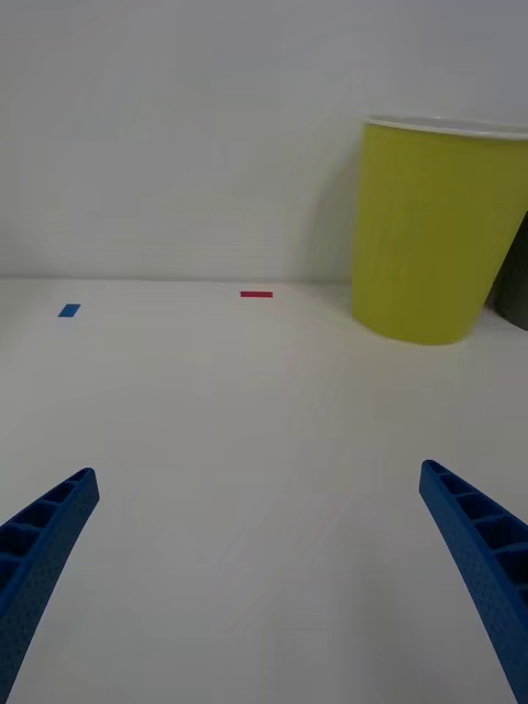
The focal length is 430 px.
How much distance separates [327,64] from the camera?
50.3cm

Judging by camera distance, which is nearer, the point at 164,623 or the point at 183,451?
the point at 164,623

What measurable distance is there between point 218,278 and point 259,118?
0.718ft

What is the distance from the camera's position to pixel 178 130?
1.739 feet

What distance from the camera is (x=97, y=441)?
0.352 m

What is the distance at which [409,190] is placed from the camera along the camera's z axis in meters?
0.420

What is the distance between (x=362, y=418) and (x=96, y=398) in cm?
24.6

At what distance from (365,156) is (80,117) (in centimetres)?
34.3

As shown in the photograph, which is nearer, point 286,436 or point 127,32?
point 286,436

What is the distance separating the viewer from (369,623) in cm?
23.6

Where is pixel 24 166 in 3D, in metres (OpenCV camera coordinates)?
(-0.301, -0.237, 0.542)

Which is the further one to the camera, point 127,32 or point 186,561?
point 127,32

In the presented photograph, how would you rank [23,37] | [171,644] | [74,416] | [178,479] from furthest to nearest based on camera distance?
[23,37], [74,416], [178,479], [171,644]

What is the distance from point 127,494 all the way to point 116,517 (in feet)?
0.065

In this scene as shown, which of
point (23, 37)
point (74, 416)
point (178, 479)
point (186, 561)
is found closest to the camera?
point (186, 561)

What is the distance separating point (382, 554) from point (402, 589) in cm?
2.3

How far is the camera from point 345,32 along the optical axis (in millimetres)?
488

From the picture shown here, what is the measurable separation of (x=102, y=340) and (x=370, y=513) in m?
0.342

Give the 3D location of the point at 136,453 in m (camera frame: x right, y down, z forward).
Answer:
(-0.099, 0.079, 0.341)

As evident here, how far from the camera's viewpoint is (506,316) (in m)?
0.578

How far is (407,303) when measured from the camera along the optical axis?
1.601 ft

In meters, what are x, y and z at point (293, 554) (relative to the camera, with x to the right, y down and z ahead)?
(0.019, 0.126, 0.271)

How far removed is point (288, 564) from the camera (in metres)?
0.265
